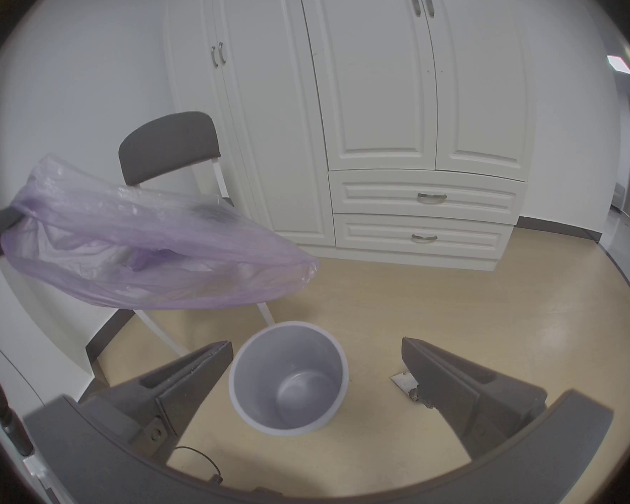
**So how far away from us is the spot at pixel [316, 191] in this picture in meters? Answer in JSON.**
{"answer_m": 0.760}

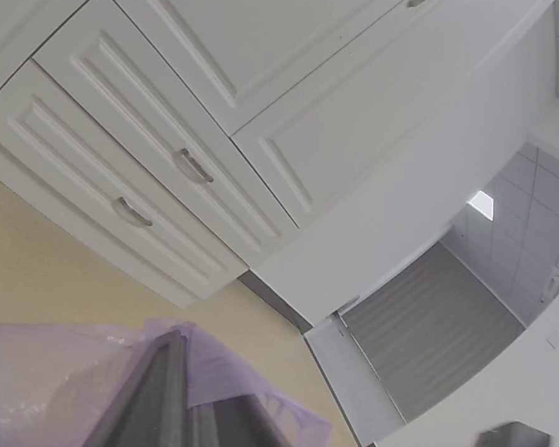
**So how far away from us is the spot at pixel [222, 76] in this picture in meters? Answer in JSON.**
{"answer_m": 0.602}

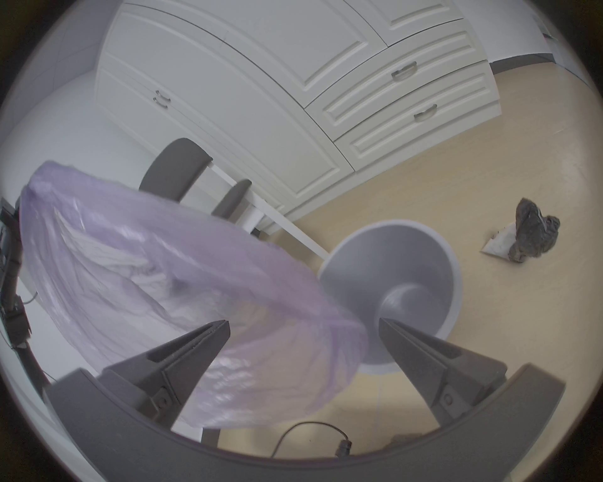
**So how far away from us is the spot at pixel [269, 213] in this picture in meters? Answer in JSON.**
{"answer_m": 0.392}

